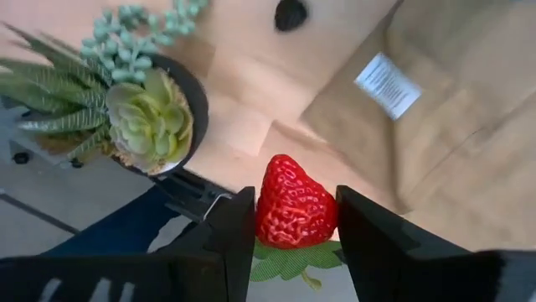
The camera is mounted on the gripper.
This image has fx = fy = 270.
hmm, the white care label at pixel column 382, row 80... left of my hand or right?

Right.

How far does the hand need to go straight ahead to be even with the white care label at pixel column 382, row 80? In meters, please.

About 0.119m.

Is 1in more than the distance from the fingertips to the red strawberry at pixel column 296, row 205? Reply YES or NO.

YES.

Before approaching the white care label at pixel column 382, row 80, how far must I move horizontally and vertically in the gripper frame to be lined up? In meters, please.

0.073m to the right, then 0.034m up.

